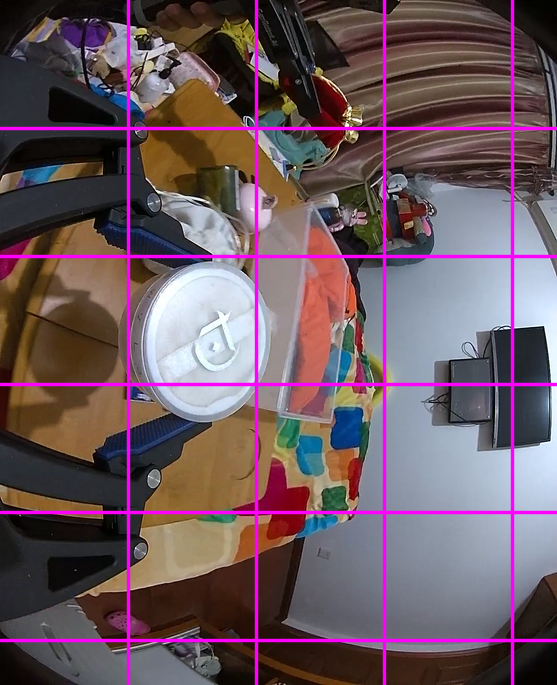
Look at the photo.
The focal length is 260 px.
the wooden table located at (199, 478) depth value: 10in
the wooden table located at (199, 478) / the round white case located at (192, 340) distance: 8in
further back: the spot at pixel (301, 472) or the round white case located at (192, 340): the spot at pixel (301, 472)
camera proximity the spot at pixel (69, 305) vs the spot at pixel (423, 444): the spot at pixel (69, 305)
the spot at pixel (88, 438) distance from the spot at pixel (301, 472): 24in
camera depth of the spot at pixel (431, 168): 60in
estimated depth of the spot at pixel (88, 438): 6in
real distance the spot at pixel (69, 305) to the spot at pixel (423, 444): 70in
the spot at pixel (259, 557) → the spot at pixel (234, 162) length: 73in
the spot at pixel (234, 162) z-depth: 11in
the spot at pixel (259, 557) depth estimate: 48in
